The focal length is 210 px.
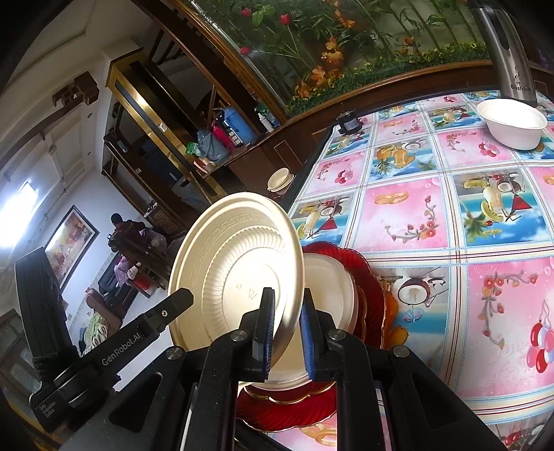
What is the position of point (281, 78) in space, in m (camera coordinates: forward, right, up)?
(1.145, -0.010, 1.075)

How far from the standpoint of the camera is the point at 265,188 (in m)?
1.704

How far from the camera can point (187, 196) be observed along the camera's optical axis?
3.689 m

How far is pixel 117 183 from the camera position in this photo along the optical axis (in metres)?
3.328

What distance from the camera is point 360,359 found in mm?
62

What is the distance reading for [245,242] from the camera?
0.612 feet

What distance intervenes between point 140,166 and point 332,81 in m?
3.326

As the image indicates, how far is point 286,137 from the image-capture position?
1394mm

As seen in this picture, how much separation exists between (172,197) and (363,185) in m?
3.748

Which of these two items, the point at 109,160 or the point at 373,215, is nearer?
the point at 373,215

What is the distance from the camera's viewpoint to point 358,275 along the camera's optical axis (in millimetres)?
185

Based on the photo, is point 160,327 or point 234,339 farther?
point 160,327

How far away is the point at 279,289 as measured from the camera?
0.153 metres

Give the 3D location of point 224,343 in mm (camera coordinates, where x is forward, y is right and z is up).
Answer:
(72, -22, -40)

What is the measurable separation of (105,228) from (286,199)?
15.549 ft

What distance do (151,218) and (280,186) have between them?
3722 mm

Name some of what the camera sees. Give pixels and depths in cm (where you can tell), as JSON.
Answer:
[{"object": "red scalloped plate", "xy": [346, 256], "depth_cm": 19.9}, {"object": "steel flask", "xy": [505, 45]}, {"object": "white bowl", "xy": [512, 121]}, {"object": "cream plate", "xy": [235, 263], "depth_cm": 19.2}]
